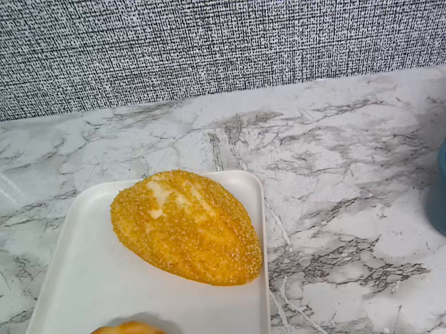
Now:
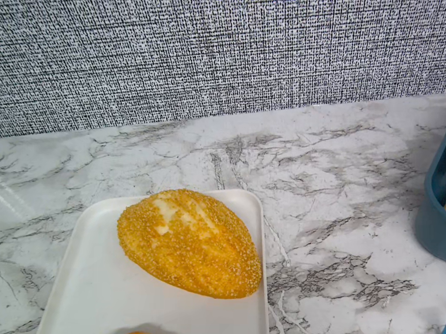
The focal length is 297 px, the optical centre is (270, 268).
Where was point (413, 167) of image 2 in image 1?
[424, 142]
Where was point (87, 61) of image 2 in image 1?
[77, 37]
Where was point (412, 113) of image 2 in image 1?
[423, 85]
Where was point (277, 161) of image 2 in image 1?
[278, 140]
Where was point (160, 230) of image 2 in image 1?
[153, 213]
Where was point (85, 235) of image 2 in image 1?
[79, 222]
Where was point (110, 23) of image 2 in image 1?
out of view
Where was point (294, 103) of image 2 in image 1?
[296, 78]
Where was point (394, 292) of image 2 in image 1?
[404, 276]
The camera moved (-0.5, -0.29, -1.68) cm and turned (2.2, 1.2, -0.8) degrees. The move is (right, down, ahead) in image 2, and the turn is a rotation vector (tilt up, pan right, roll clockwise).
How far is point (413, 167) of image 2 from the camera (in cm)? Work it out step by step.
Same point in image 1: (424, 142)
Lens distortion: small, but non-square pixels can throw off triangulation
Depth ~ 38.7 cm
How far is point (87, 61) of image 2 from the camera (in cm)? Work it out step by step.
Same point in image 1: (77, 37)
Lens distortion: small, but non-square pixels can throw off triangulation
Depth ~ 41.0 cm
